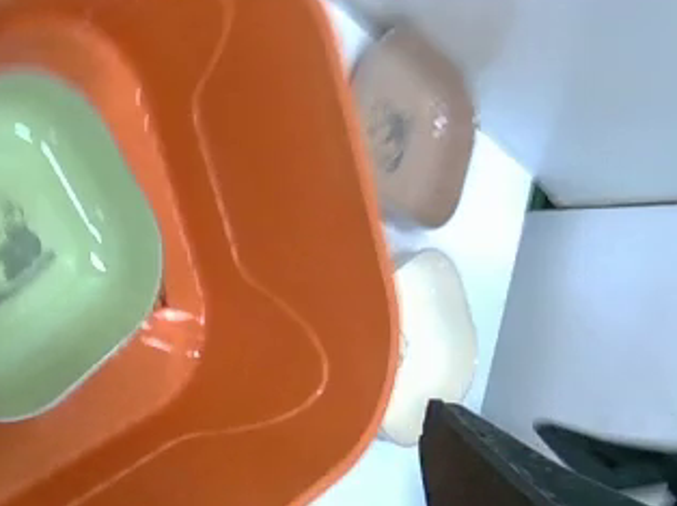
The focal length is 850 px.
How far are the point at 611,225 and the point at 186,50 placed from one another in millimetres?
548

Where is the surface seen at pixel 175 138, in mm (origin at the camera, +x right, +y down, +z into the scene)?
(-97, -67, 500)

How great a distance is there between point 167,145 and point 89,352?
0.488 ft

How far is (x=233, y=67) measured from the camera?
449mm

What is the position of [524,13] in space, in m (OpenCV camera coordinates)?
(0.133, -0.173, 0.652)

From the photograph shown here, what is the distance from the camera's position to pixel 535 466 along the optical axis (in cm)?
11.2

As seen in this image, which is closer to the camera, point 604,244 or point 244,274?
point 244,274

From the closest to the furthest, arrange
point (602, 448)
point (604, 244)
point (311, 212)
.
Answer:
1. point (311, 212)
2. point (602, 448)
3. point (604, 244)

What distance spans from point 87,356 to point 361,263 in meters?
0.150

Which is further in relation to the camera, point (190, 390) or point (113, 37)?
point (190, 390)

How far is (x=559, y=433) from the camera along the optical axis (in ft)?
1.959

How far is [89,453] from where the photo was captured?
479 millimetres

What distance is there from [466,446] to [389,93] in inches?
24.13

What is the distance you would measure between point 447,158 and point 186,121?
1.051 ft

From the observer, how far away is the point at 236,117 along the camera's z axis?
18.33 inches

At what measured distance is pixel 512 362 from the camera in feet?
2.901

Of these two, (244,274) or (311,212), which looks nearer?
(311,212)

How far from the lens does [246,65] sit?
444 millimetres

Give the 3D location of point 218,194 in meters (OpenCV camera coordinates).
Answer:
(-0.071, -0.034, 0.498)

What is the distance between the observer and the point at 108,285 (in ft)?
1.425

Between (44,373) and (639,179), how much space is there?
24.72 inches

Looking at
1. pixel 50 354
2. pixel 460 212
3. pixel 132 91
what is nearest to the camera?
pixel 50 354

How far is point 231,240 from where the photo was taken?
1.655 feet
